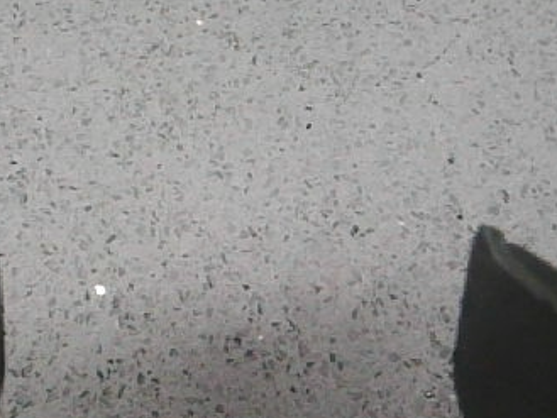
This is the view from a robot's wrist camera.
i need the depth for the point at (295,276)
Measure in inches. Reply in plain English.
The range from the camera to the point at (295,276) is 10.3 in.
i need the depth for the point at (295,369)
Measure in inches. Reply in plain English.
The range from the camera to the point at (295,369) is 9.9 in.
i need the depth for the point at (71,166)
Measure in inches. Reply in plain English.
The range from the camera to the point at (71,166) is 10.7 in.
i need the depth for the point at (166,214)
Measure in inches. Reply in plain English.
The range from the camera to the point at (166,214) is 10.5 in.
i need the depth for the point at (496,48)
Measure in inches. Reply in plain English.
The range from the camera to the point at (496,48) is 11.5 in.
